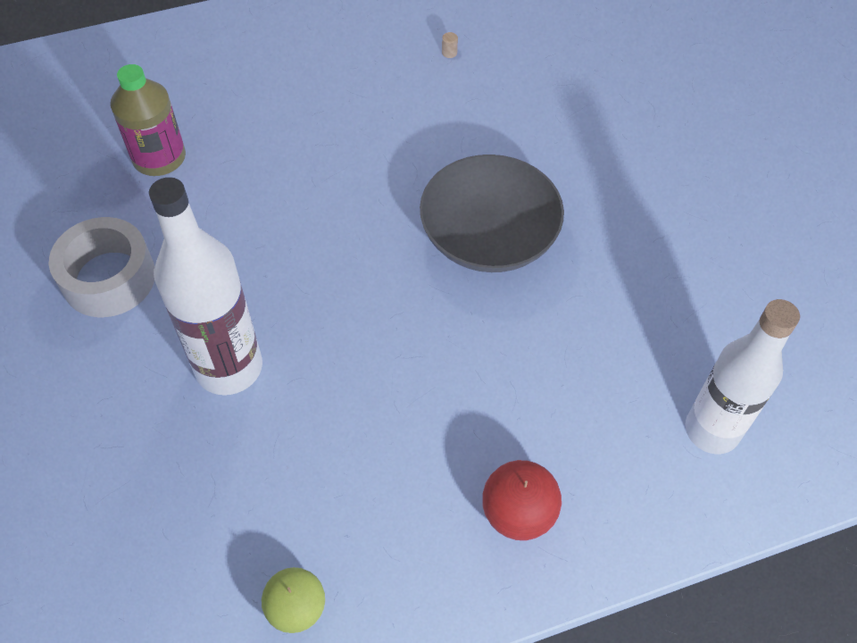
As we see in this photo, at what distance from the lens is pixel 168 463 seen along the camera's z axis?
99.6 cm

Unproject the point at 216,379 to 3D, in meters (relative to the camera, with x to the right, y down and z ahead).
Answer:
(-0.226, 0.062, 1.010)

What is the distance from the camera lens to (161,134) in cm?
115.0

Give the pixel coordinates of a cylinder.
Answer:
(449, 45)

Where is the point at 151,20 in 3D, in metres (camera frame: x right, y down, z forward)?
(-0.396, -0.429, 1.354)

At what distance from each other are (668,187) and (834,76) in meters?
0.324

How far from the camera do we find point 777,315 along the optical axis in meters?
0.824

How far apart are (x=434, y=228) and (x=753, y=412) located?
0.425 metres

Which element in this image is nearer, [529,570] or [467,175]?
[529,570]

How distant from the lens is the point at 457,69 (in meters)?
1.307

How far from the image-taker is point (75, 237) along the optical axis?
1091 mm

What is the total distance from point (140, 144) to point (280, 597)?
1.929 ft

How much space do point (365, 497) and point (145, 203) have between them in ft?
1.577

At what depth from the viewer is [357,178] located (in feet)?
3.947

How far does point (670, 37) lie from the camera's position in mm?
1343

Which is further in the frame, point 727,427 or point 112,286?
point 112,286

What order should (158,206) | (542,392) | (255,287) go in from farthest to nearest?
(255,287) > (542,392) > (158,206)

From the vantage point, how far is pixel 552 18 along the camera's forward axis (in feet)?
4.471
